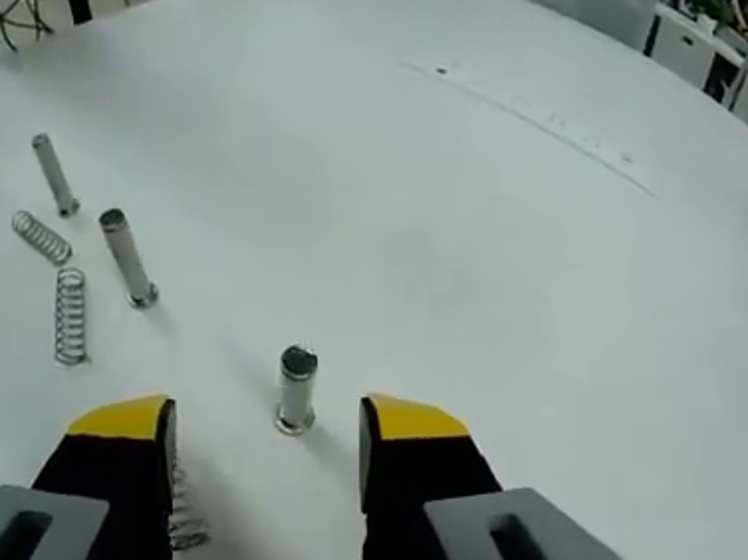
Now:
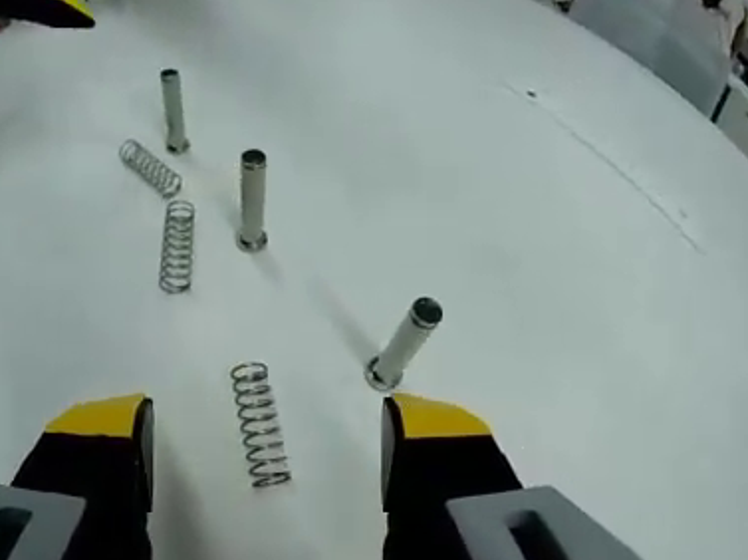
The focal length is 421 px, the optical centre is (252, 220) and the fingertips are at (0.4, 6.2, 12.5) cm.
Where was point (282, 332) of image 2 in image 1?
[182, 388]
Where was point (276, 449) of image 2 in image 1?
[185, 513]
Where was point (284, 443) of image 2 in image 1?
[193, 506]
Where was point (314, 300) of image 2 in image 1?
[210, 350]
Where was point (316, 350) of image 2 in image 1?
[217, 403]
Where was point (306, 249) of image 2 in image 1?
[197, 295]
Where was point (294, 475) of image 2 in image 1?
[212, 533]
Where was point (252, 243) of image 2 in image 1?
[144, 299]
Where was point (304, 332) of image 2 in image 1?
[203, 386]
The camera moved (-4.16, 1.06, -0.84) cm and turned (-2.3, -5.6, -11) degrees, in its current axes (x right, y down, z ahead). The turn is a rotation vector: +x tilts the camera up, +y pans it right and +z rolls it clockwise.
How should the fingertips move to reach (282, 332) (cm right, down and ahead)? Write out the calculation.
Same point in image 1: (182, 388)
Lens distortion: too large to triangulate
Estimated depth ≈ 18.8 cm
Right of the camera = (x − centre x) × depth ÷ focal length = (282 − 252) × 18.8 ÷ 421 = 1.3 cm
Down from the camera = (y − centre y) × depth ÷ focal length = (332 − 220) × 18.8 ÷ 421 = 5.0 cm
From the fingertips = (right, down, depth) − fingertips = (1.3, 5.0, 18.8) − (0.4, 6.2, 12.5) = (0.9, -1.2, 6.3) cm
If I closed now, would that point be between the fingertips? no
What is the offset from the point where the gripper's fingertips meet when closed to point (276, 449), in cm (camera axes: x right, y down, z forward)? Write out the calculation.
Same point in image 1: (185, 513)
Lens distortion: too large to triangulate
Estimated depth ≈ 15.0 cm
Right of the camera ≈ 1.0 cm
Down from the camera ≈ 9.1 cm
From the fingertips = (right, down, depth) − fingertips = (1.0, 9.1, 15.0) − (0.4, 6.2, 12.5) = (0.6, 2.9, 2.5) cm
If I closed now, would that point be between the fingertips? no
